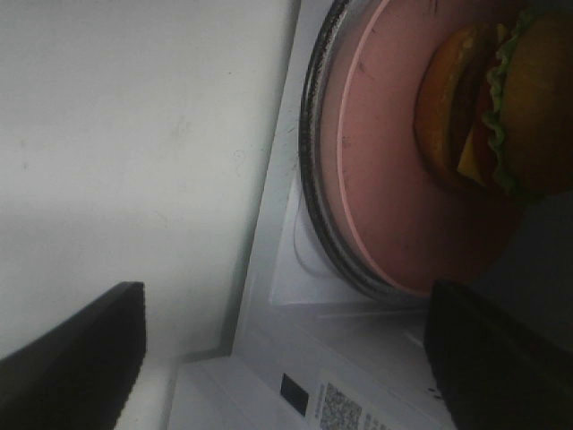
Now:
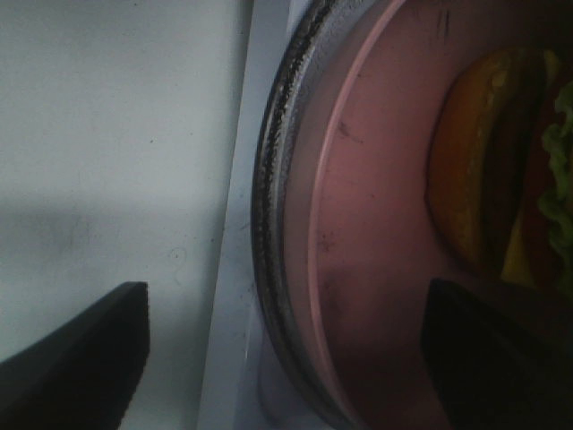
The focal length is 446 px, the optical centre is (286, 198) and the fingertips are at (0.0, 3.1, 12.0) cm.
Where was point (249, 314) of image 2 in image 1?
[291, 184]
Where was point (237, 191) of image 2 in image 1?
[286, 109]
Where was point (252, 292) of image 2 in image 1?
[295, 169]
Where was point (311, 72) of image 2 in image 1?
[343, 27]
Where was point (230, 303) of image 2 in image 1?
[277, 181]
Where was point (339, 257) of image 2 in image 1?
[354, 153]
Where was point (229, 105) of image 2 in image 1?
[282, 52]
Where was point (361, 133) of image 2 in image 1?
[372, 72]
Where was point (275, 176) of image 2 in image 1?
[316, 93]
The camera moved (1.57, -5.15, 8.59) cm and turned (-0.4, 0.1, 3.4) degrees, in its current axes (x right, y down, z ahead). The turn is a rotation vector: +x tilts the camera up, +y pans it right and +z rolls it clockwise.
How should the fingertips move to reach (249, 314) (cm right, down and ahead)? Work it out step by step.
Same point in image 1: (291, 184)
Lens distortion: small
Corrected for the turn = (291, 184) rotated by (0.4, -0.1, -3.4) degrees = (289, 181)
Disparity in y = 181 - 314 = -133 px
Pixels from centre = 181 - 198 = -17 px
Depth = (focal length · move down - pixels from centre · move ahead) / disparity = (446 · (-5.15) - (-17) · 8.59) / (-133) = (-2296.9 - (-146.03)) / (-133) = -2150.87 / (-133) = 16.2 cm
Right of the camera = (x - centre x) · depth / focal length = (249 - 286) · 16.2 / 446 = -1.3 cm
Down from the camera = (y - centre y) · depth / focal length = (314 - 198) · 16.2 / 446 = 4.2 cm
Offset = (right, down, depth) - fingertips = (-1.3, 4.2, 16.2) - (0.0, 3.1, 12.0) = (-1.3, 1.1, 4.2) cm
Is that point where the fingertips would close? no
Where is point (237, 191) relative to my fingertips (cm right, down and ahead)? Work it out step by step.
Same point in image 1: (286, 109)
Lens distortion: small
Corrected for the turn = (286, 109) rotated by (0.4, -0.1, -3.4) degrees = (280, 106)
Disparity in y = 106 - 191 = -85 px
Pixels from centre = 106 - 198 = -92 px
Depth = (focal length · move down - pixels from centre · move ahead) / disparity = (446 · (-5.15) - (-92) · 8.59) / (-85) = (-2296.9 - (-790.28)) / (-85) = -1506.62 / (-85) = 17.7 cm
Right of the camera = (x - centre x) · depth / focal length = (237 - 286) · 17.7 / 446 = -1.9 cm
Down from the camera = (y - centre y) · depth / focal length = (191 - 198) · 17.7 / 446 = -0.3 cm
Offset = (right, down, depth) - fingertips = (-1.9, -0.3, 17.7) - (0.0, 3.1, 12.0) = (-1.9, -3.4, 5.7) cm
Is that point where the fingertips would close? no
